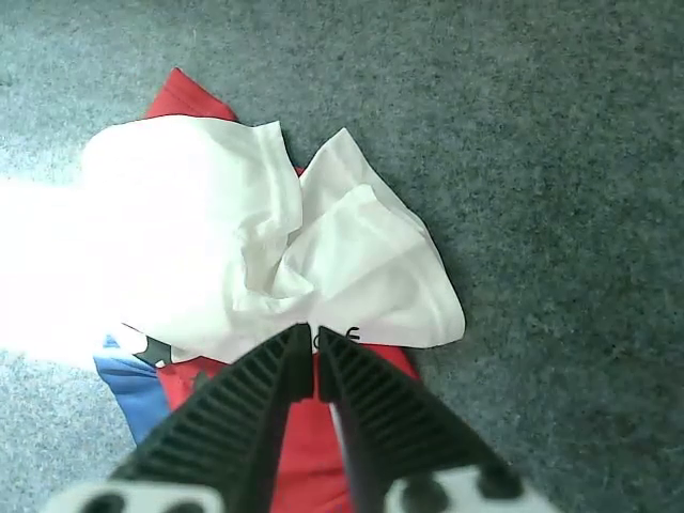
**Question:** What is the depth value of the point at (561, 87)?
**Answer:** 12.8 inches.

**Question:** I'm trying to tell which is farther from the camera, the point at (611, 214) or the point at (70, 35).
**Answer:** The point at (70, 35).

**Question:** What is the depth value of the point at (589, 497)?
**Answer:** 10.9 inches.

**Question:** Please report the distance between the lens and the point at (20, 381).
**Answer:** 13.6 inches.

